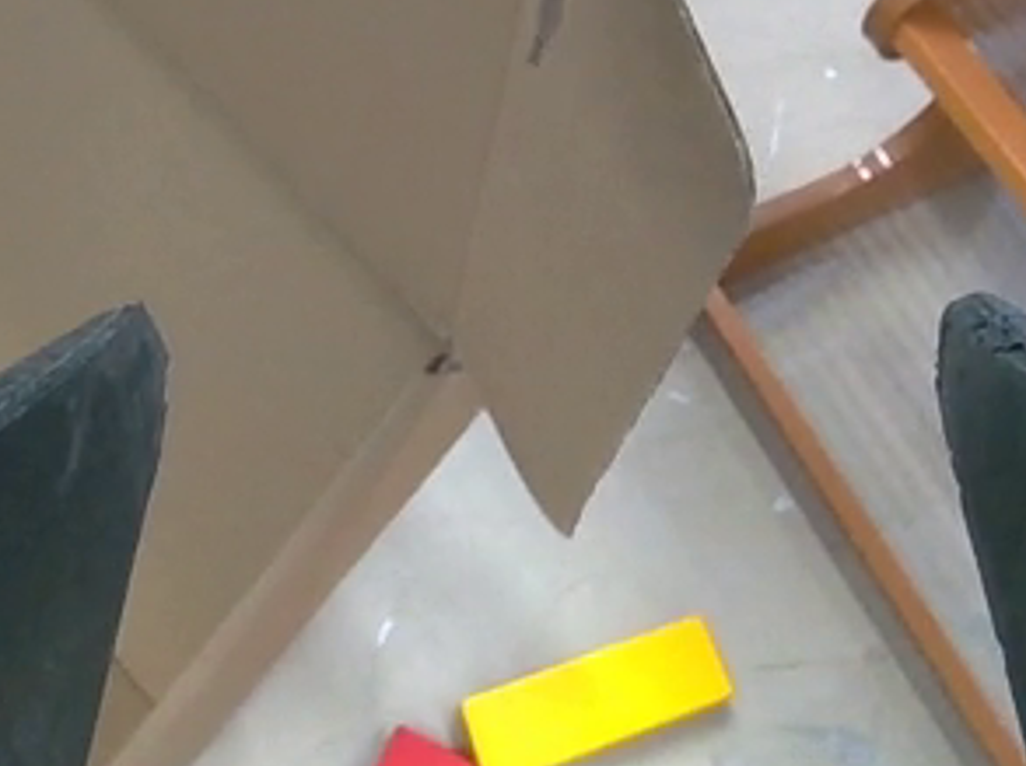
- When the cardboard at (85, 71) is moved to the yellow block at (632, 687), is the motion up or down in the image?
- Down.
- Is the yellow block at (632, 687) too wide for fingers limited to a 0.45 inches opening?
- Yes.
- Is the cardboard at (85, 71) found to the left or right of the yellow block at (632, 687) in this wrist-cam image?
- Left.
